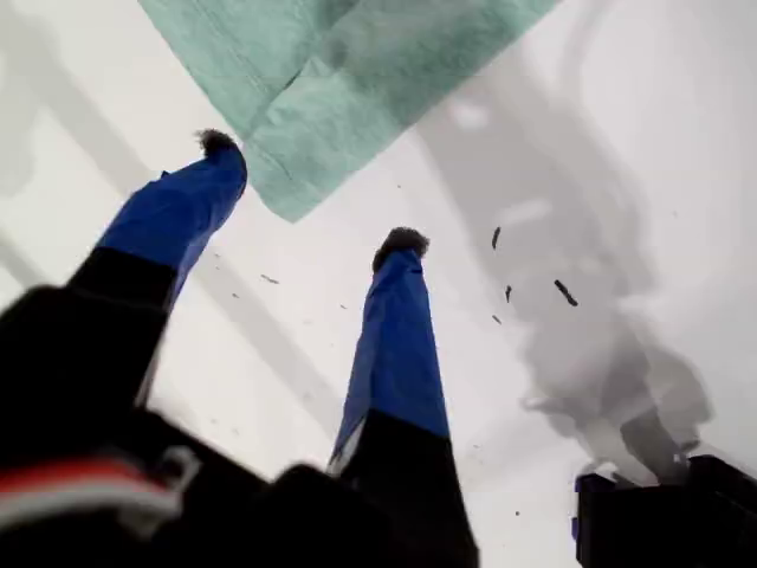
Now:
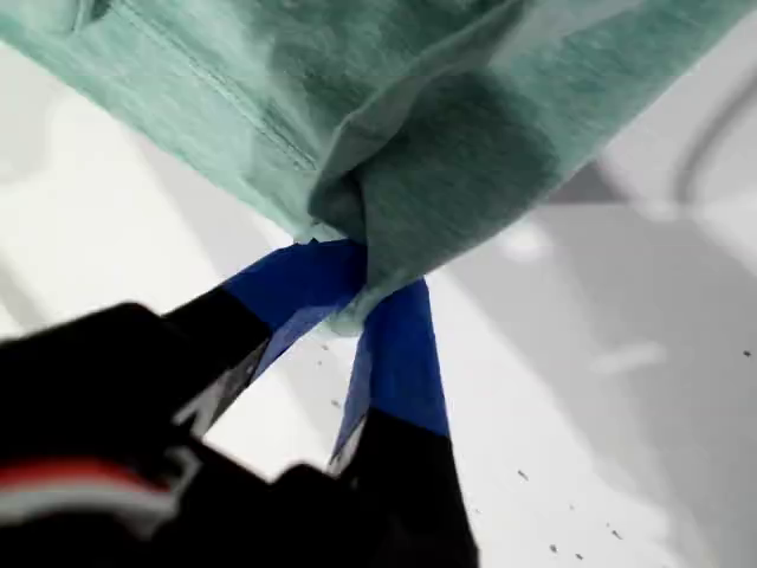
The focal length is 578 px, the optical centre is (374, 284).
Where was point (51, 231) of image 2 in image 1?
[33, 191]
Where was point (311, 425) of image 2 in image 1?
[223, 293]
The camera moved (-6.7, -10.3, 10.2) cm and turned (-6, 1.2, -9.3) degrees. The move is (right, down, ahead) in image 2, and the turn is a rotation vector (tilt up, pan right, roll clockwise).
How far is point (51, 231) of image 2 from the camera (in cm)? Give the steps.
Match in image 1: (33, 191)
Lens distortion: small
Corrected for the turn = (33, 191) rotated by (6, -1.2, 9.3) degrees = (32, 68)
Shift in y = 68 − 231 = -163 px
Pixels from centre = 68 − 284 = -216 px
Depth = (focal length × move down − pixels from centre × move ahead) ÷ shift = (578 × (-10.3) − (-216) × 10.2) ÷ (-163) = (-5953.4 − (-2203.2)) ÷ (-163) = -3750.2 ÷ (-163) = 23.0 cm
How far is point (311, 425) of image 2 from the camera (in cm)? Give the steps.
Match in image 1: (223, 293)
Lens distortion: small
Corrected for the turn = (223, 293) rotated by (6, -1.2, 9.3) degrees = (215, 207)
Shift in y = 207 − 425 = -218 px
Pixels from centre = 207 − 284 = -77 px
Depth = (focal length × move down − pixels from centre × move ahead) ÷ shift = (578 × (-10.3) − (-77) × 10.2) ÷ (-218) = (-5953.4 − (-785.4)) ÷ (-218) = -5168 ÷ (-218) = 23.7 cm
